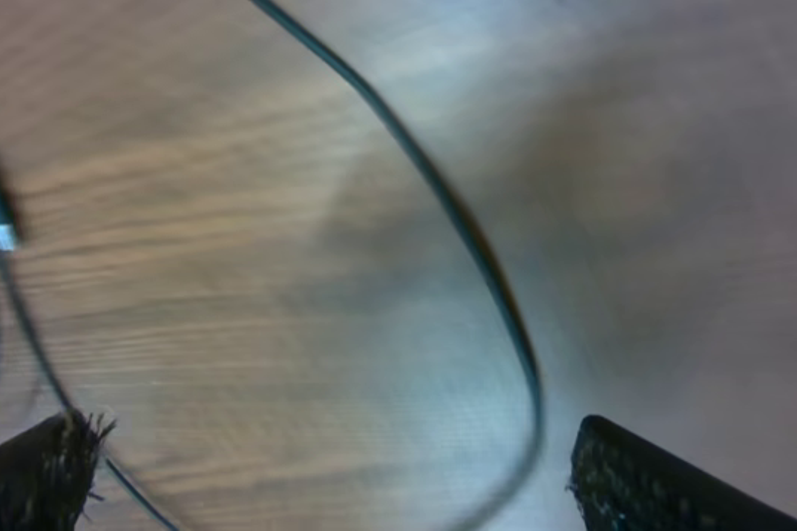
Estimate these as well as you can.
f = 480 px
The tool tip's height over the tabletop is 10.1 centimetres.
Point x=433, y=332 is 0.0 centimetres above the tabletop.
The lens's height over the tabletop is 17.4 centimetres.
